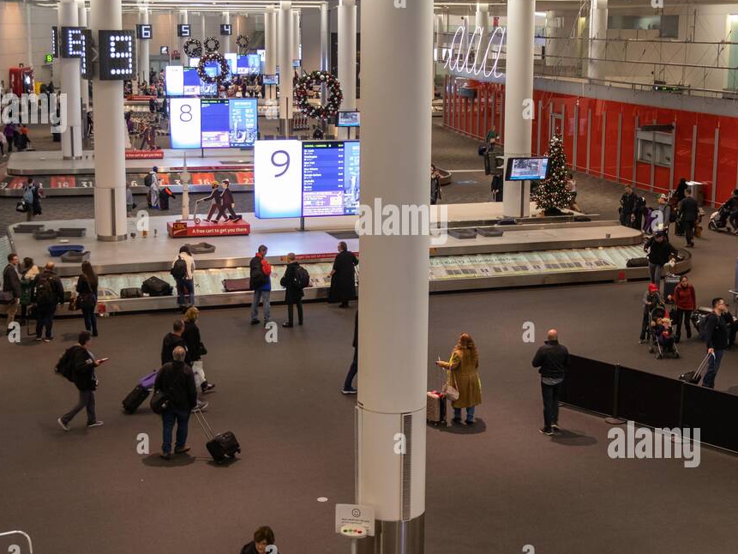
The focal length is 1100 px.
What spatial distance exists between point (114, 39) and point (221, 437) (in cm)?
1270

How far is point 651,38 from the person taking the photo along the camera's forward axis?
3781 centimetres

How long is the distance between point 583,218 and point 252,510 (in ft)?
57.1

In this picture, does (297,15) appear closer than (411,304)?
No

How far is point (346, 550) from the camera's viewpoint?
33.1ft

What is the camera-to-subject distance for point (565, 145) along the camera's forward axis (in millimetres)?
41516

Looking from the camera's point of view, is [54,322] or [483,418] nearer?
[483,418]

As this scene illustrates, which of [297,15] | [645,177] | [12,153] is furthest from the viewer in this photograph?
[297,15]

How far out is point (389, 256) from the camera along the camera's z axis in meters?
8.65

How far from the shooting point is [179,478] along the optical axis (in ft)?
39.2

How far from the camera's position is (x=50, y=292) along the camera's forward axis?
692 inches

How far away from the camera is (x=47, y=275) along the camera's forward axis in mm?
17784

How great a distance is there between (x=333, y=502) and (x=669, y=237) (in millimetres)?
18197

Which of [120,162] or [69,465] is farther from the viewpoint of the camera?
[120,162]

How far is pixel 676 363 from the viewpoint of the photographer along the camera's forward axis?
16.6 m

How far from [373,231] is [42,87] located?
57744mm

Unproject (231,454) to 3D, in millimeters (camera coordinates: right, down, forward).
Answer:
(-1528, 1963, 12321)

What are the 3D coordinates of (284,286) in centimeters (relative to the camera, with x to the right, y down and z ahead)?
(-146, 15, 1905)

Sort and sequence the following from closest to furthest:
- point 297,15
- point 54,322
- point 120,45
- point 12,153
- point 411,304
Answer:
point 411,304
point 54,322
point 120,45
point 12,153
point 297,15

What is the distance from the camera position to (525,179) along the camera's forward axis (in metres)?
25.8

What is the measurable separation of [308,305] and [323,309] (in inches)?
17.7

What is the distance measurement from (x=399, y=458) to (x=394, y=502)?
0.38 m

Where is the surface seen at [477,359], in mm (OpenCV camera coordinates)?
(1449, 1100, 14660)
